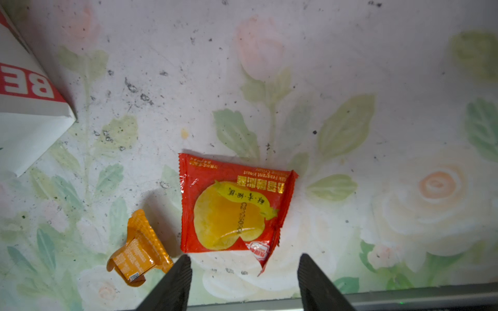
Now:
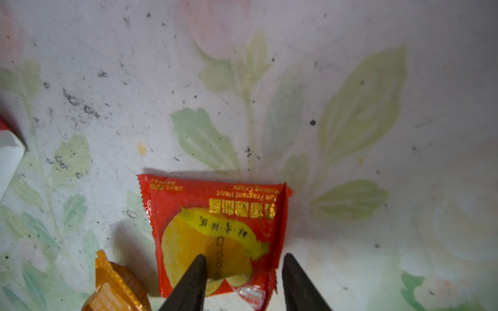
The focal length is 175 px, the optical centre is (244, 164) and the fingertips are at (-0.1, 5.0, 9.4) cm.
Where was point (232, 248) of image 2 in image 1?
[252, 210]
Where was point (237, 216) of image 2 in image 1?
[258, 189]
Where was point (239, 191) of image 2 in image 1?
[260, 172]
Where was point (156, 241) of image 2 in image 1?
[185, 207]
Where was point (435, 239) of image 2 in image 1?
[383, 219]
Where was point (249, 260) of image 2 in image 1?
[264, 220]
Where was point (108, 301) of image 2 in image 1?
[133, 256]
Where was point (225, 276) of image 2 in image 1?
[245, 230]
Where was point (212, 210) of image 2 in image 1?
[239, 184]
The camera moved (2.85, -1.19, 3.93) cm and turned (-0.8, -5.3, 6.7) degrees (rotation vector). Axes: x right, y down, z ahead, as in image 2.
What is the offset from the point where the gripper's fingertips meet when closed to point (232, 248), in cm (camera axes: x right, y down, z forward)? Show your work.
In image 1: (252, 210)
Lens distortion: small
Without the rotation = (252, 210) rotated by (0.8, 5.3, -6.7) degrees = (273, 206)
Parallax in y = 206 - 248 = -42 px
Pixels from centre = 206 - 164 = 42 px
Depth = (focal length · move down - pixels from centre · move ahead) / parallax = (175 · (-1.19) - 42 · 3.93) / (-42) = (-208.25 - 165.06) / (-42) = -373.31 / (-42) = 8.9 cm
Right of the camera ≈ -0.6 cm
Down from the camera ≈ 4.0 cm
Offset = (right, down, depth) - fingertips = (-0.6, 4.0, 8.9) - (-0.1, 5.0, 9.4) = (-0.5, -1.0, -0.5) cm
Between the fingers? maybe
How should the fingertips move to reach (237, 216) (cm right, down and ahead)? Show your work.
In image 1: (258, 189)
Lens distortion: small
Without the rotation = (258, 189) rotated by (0.8, 5.3, -6.7) degrees = (277, 184)
Parallax in x = 277 - 237 = 40 px
Pixels from centre = 277 - 244 = 33 px
Depth = (focal length · move right - pixels from centre · move ahead) / parallax = (175 · 2.85 - 33 · 3.93) / 40 = (498.75 - 129.69) / 40 = 369.06 / 40 = 9.2 cm
Right of the camera ≈ -0.3 cm
Down from the camera ≈ 2.6 cm
Offset = (right, down, depth) - fingertips = (-0.3, 2.6, 9.2) - (-0.1, 5.0, 9.4) = (-0.2, -2.4, -0.2) cm
Between the fingers? no
